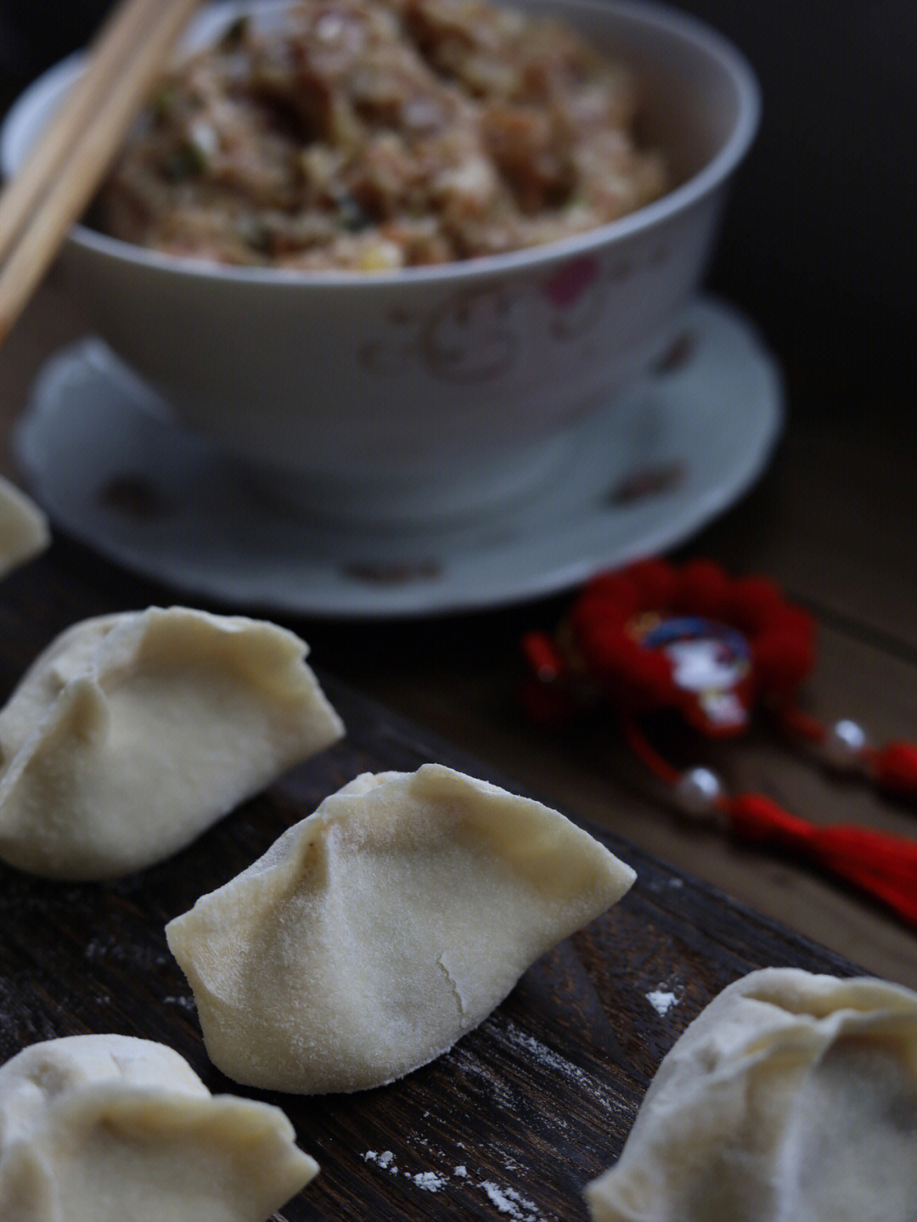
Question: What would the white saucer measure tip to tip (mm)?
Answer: The longest measurement of the white saucer is around 141 mm.

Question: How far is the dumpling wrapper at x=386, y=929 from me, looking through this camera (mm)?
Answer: The distance from the camera to the dumpling wrapper at x=386, y=929 is 283 mm.

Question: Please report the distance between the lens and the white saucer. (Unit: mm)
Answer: Measured from the camera, the white saucer is 402 mm away.

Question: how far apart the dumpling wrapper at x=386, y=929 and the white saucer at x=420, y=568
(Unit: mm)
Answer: As the crow flies, the dumpling wrapper at x=386, y=929 to the white saucer at x=420, y=568 is 129 mm.

